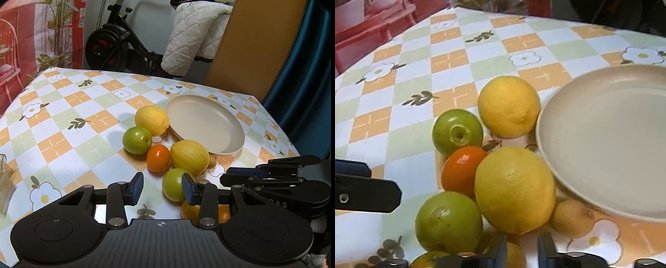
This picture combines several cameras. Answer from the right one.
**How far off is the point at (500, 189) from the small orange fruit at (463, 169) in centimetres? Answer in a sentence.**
The small orange fruit at (463, 169) and the point at (500, 189) sit about 5.1cm from each other.

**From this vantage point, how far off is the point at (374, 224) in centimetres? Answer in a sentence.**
The point at (374, 224) has a depth from the camera of 25.8cm.

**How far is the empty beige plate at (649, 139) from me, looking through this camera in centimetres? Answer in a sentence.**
In camera coordinates, the empty beige plate at (649, 139) has a depth of 26.3cm.

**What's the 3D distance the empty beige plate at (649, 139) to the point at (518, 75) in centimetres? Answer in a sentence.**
distance from the empty beige plate at (649, 139) to the point at (518, 75) is roughly 18.4cm

